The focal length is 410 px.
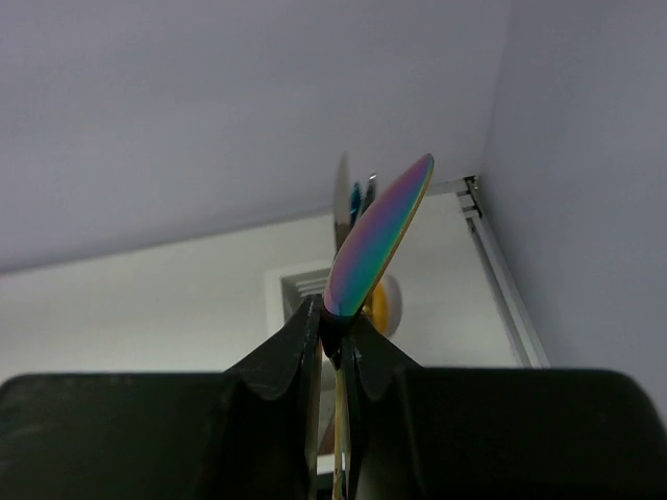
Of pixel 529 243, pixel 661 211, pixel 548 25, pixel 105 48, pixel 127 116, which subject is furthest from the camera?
pixel 529 243

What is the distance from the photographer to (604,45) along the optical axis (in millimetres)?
298

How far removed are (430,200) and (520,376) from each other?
22.67 inches

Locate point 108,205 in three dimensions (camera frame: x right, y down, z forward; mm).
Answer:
(-303, -58, 558)

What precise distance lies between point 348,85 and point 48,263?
0.540 metres

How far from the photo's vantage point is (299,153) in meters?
0.532

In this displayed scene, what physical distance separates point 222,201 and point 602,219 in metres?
0.455

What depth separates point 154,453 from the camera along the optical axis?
1.17 inches

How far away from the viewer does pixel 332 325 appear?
0.382ft

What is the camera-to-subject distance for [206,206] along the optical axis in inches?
23.18

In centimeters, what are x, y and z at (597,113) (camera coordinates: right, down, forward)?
(21.1, -10.7, 32.0)

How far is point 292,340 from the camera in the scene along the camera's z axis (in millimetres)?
99

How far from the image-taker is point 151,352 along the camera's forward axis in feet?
1.726

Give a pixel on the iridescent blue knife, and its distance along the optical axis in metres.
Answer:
(377, 238), 0.124 metres

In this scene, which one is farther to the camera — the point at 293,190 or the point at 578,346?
the point at 293,190

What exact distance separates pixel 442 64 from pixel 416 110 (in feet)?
0.209

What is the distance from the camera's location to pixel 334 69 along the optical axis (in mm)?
439

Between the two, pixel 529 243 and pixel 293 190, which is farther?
pixel 293 190
